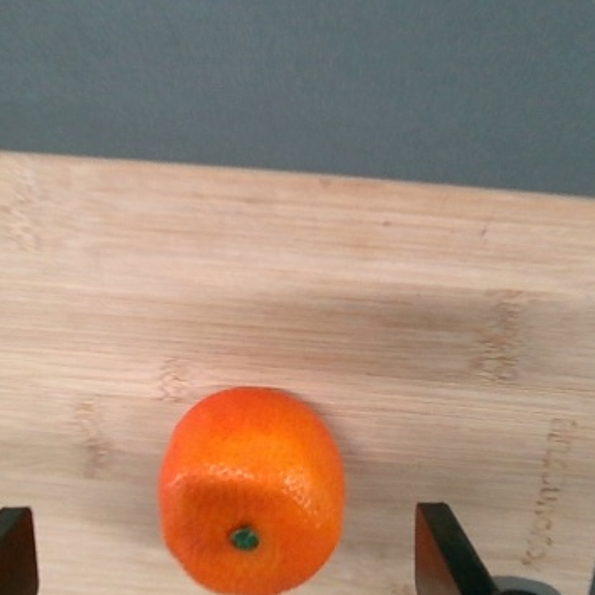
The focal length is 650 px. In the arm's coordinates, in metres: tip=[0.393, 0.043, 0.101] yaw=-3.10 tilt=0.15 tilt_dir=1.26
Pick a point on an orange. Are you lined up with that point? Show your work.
Orange: at (251, 474)
Spot straight below the gripper: (244, 460)
Offset right in the image ~ 0.003 m
Offset up in the image ~ -0.004 m
Image right, in the arm's axes = (cos(yaw), sin(yaw)) = (cos(-3.10), sin(-3.10)) = (-0.999, -0.042)
Image up, in the arm's axes = (-sin(yaw), cos(yaw)) = (0.042, -0.999)
Move = offset right * image right + offset up * image up = 0.003 * (-0.999, -0.042) + (-0.004) * (0.042, -0.999) = (-0.003, 0.004) m
New position = tip + move = (0.393, 0.043) + (-0.003, 0.004) = (0.390, 0.047) m
Length of the move = sqrt((-0.003)**2 + 0.004**2) = 0.005 m
Lined up (within 0.02 m)? 0.005 < 0.02, so yes
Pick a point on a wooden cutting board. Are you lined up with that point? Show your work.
Wooden cutting board: at (22, 315)
Spot straight below the gripper: (244, 460)
Offset right in the image ~ -0.090 m
Offset up in the image ~ 0.038 m
Image right, in the arm's axes = (cos(yaw), sin(yaw)) = (cos(-3.10), sin(-3.10)) = (-0.999, -0.042)
Image up, in the arm's axes = (-sin(yaw), cos(yaw)) = (0.042, -0.999)
Move = offset right * image right + offset up * image up = -0.090 * (-0.999, -0.042) + 0.038 * (0.042, -0.999) = (0.092, -0.034) m
New position = tip + move = (0.393, 0.043) + (0.092, -0.034) = (0.485, 0.009) m
Length of the move = sqrt(0.092**2 + (-0.034)**2) = 0.098 m
Lined up (within 0.02 m)? 0.098 >= 0.02, so no
